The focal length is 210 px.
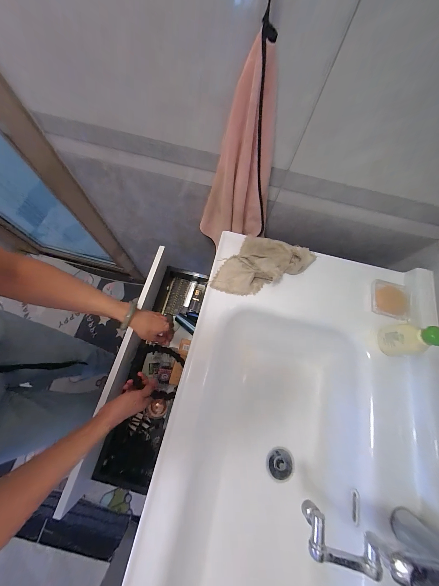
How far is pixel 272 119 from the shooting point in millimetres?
353

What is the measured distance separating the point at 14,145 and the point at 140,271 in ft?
2.562

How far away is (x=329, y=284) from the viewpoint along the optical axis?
0.518 m

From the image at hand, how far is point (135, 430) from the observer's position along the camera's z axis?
1.862 feet

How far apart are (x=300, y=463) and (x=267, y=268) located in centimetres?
47.0

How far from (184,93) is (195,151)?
3.93 inches

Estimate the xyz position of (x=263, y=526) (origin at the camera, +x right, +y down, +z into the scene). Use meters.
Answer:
(0.096, 0.514, 0.454)

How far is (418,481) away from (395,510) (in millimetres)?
66

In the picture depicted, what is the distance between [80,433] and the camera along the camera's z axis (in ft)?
1.191

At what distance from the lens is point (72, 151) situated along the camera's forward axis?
20.32 inches

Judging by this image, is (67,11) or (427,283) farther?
(427,283)

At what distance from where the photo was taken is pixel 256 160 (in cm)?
39.7

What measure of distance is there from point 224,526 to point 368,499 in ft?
1.040

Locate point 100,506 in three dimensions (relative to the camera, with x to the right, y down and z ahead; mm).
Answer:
(-554, 993, 959)

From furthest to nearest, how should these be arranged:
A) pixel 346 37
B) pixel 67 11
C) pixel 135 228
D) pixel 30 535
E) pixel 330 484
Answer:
pixel 30 535, pixel 135 228, pixel 330 484, pixel 67 11, pixel 346 37

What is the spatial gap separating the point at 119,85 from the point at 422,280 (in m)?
0.799

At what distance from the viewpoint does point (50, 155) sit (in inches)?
21.69

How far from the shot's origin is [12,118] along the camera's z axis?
467 millimetres

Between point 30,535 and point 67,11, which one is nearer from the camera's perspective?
point 67,11

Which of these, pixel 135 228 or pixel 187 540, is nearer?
pixel 187 540

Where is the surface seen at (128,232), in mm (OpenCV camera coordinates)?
(-367, -243, 831)

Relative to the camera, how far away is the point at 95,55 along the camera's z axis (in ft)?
1.271

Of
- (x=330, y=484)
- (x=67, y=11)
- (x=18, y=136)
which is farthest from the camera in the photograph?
(x=18, y=136)
